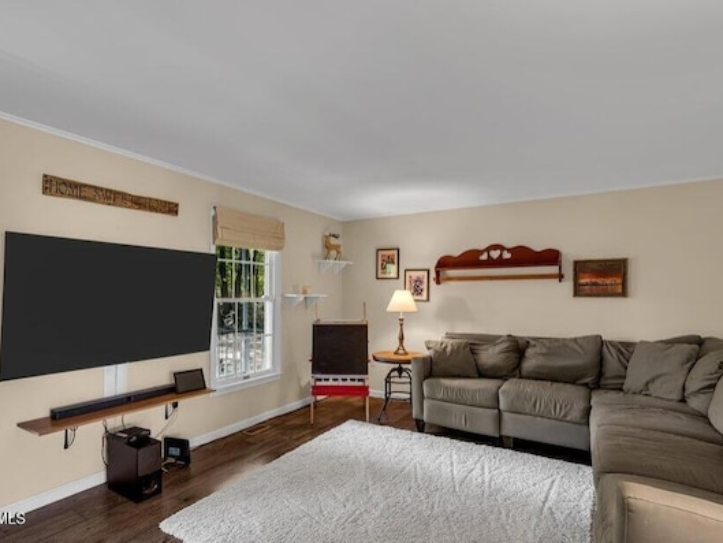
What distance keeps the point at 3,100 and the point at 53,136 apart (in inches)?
16.6

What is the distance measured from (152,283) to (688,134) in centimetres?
394

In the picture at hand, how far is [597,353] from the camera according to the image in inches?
158

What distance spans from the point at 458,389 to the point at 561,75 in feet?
9.19

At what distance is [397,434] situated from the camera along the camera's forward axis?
13.0 feet

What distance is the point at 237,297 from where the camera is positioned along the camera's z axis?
4132mm

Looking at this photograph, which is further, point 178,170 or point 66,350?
point 178,170

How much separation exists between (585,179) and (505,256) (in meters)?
1.14

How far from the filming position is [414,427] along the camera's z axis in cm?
429

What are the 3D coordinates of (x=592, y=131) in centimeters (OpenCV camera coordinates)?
(150, -91, 281)

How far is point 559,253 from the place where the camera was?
453 cm

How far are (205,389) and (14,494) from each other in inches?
53.5

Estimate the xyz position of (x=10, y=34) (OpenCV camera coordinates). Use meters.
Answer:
(-1.45, -0.98, 1.62)

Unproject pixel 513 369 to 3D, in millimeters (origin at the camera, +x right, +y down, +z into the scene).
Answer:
(1500, 982, 4250)

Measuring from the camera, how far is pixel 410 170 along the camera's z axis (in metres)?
3.60

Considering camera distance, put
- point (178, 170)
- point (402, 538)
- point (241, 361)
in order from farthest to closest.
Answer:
1. point (241, 361)
2. point (178, 170)
3. point (402, 538)

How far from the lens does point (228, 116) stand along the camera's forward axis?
246cm

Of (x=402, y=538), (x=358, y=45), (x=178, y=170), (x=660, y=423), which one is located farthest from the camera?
(x=178, y=170)

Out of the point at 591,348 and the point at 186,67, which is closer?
the point at 186,67

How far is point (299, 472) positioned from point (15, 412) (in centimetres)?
190

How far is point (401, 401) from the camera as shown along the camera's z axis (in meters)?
5.29

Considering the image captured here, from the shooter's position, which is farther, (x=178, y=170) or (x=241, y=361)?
(x=241, y=361)

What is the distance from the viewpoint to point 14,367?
7.76ft
